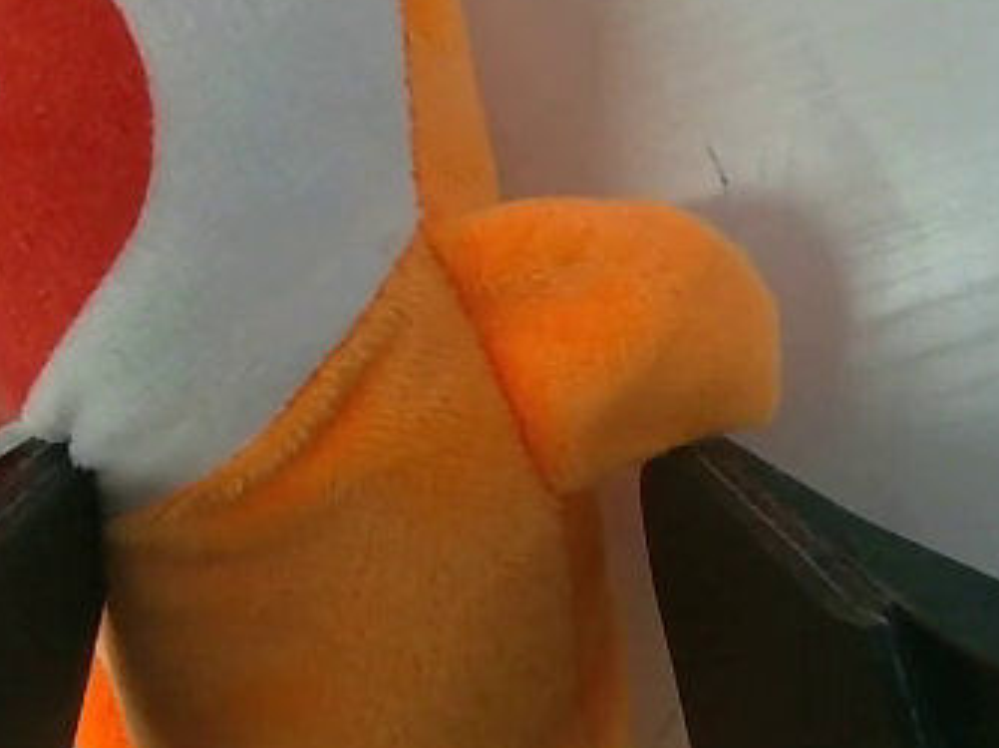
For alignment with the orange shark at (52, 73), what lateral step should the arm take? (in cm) 2.7 cm to the left
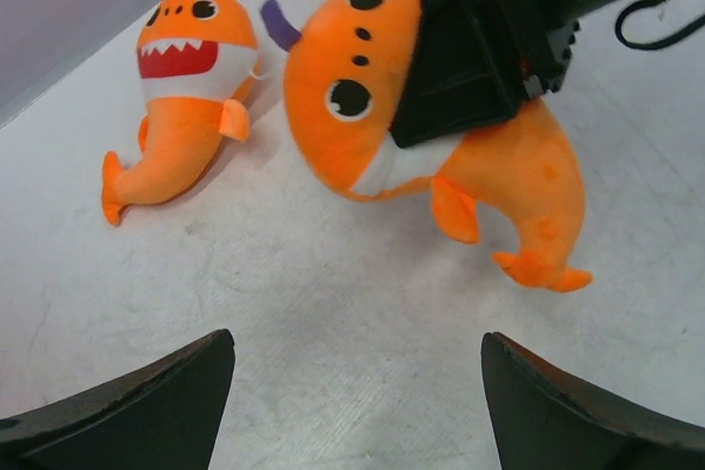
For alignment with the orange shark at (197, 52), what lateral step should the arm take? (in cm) 15.0 cm to the left
